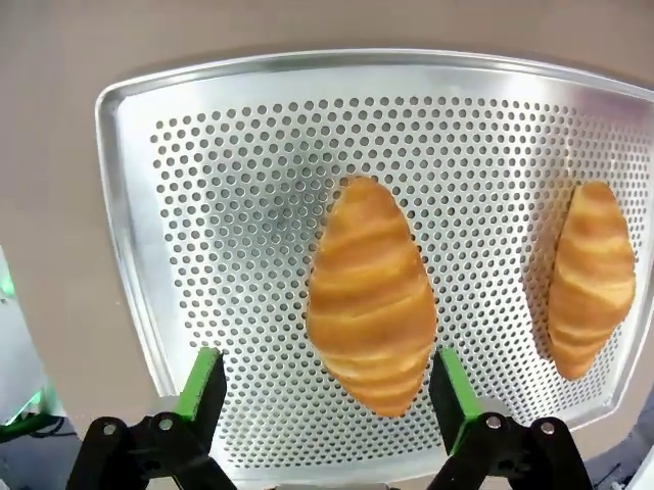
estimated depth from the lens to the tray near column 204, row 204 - 20 centimeters
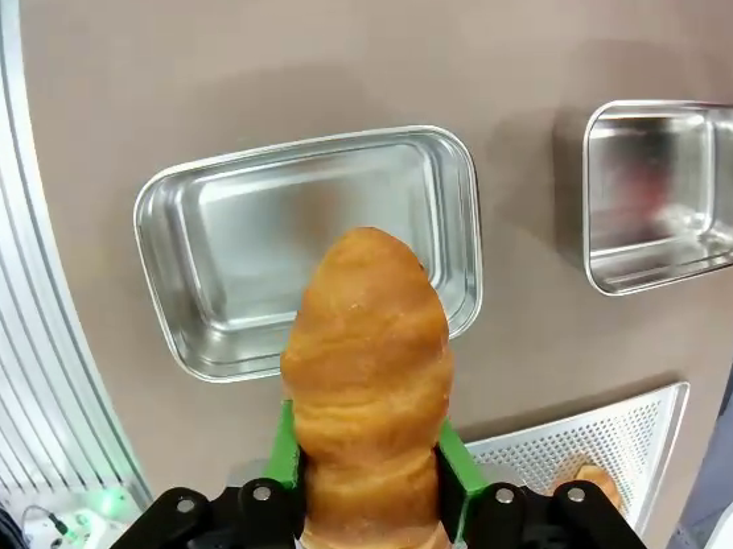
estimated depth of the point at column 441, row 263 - 31 centimeters
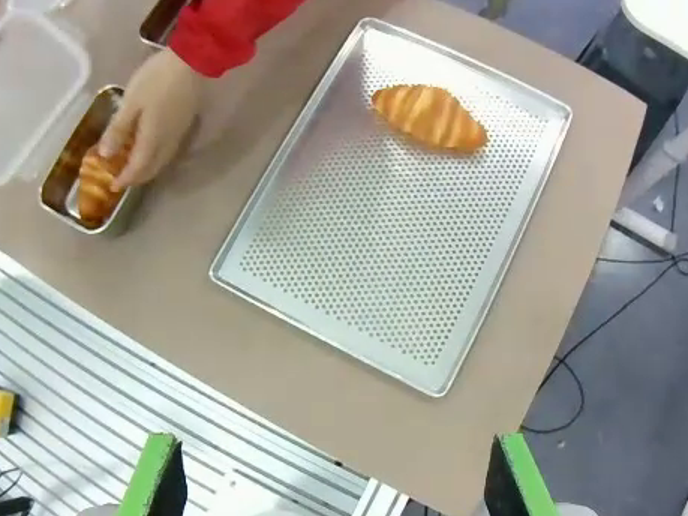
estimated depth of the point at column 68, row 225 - 66 centimeters
